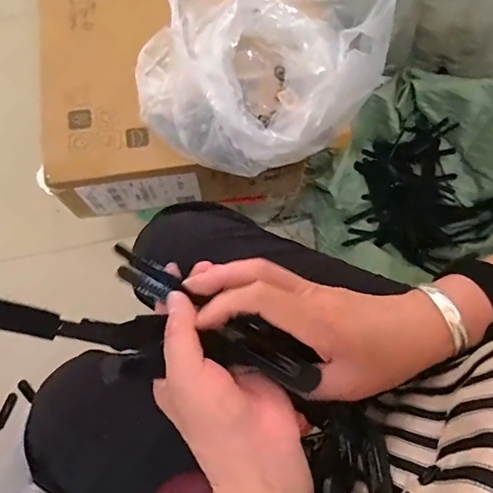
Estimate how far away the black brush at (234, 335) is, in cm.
30.6
